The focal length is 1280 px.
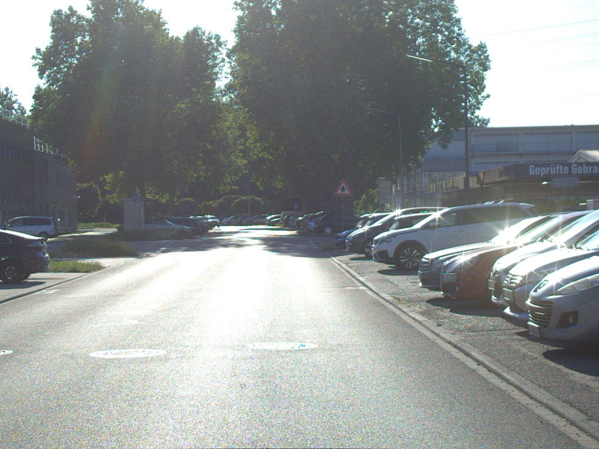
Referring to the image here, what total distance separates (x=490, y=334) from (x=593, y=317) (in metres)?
4.05

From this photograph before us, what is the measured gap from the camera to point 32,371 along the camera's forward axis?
1326 cm

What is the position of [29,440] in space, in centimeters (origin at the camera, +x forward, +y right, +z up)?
(874, -185, -147)

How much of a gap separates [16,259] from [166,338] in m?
17.9

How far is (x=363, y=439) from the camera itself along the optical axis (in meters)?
8.79

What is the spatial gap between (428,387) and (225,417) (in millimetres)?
2631

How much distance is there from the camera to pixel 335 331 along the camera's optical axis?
1782 centimetres

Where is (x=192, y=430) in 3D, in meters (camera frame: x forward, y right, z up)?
(9.09, -0.76, -1.45)

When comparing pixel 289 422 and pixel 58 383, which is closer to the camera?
pixel 289 422

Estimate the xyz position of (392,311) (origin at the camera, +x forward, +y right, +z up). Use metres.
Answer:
(22.03, 1.59, -1.49)

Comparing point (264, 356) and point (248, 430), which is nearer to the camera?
point (248, 430)

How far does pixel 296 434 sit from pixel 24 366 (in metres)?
5.55

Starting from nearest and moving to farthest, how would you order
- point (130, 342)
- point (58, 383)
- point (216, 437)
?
1. point (216, 437)
2. point (58, 383)
3. point (130, 342)

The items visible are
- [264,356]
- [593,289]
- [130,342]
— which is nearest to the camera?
[593,289]

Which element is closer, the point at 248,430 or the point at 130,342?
the point at 248,430

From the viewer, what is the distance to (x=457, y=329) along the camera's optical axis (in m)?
17.6

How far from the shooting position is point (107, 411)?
1017 cm

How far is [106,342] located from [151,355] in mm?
1952

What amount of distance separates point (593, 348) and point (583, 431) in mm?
3815

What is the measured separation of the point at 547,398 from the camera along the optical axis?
10867mm

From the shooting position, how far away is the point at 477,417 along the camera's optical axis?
9.80 metres

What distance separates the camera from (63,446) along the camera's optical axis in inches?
332

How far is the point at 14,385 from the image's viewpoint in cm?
1198
